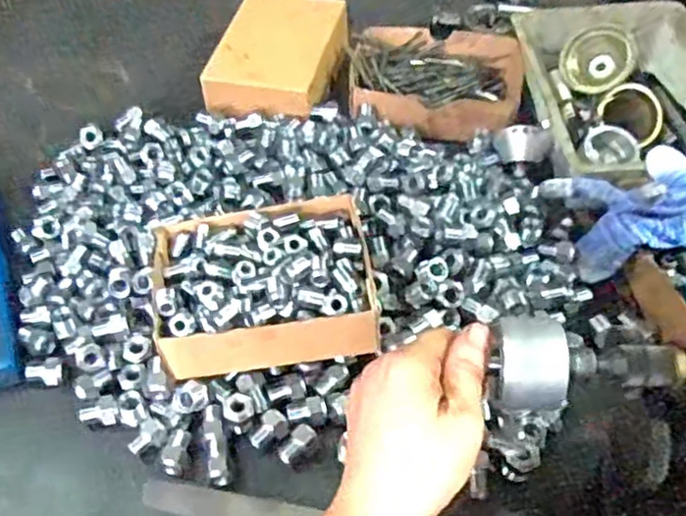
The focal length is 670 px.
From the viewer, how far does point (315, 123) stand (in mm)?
688

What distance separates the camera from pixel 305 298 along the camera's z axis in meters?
0.460

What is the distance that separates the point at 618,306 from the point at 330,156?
28.5cm

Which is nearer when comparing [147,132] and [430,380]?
[430,380]

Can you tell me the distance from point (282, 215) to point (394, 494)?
25.4cm

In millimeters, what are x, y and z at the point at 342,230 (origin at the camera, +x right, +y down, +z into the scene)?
(-2, -20, 510)

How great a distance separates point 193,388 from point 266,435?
6.3cm

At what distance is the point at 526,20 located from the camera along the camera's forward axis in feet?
2.484

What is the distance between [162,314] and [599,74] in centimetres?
55.6

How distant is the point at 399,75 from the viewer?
0.752 metres

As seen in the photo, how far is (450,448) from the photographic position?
1.019 feet

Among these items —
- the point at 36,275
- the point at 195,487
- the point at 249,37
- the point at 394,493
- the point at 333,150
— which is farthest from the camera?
the point at 249,37

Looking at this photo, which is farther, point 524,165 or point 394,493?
point 524,165

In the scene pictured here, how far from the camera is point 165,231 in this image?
1.730 ft

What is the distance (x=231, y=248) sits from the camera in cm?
49.8

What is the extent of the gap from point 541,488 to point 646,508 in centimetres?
6.7

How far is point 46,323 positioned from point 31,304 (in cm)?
2.9

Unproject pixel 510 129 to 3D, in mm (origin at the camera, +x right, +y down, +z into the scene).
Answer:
(158, -122, 676)

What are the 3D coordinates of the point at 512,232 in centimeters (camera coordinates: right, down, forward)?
(14.4, -2.1, 60.4)

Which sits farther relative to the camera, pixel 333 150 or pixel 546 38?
pixel 546 38

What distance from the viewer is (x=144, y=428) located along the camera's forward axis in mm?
472

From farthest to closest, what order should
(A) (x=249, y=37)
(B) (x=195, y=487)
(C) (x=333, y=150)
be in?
1. (A) (x=249, y=37)
2. (C) (x=333, y=150)
3. (B) (x=195, y=487)

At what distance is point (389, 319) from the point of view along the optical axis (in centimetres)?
53.4
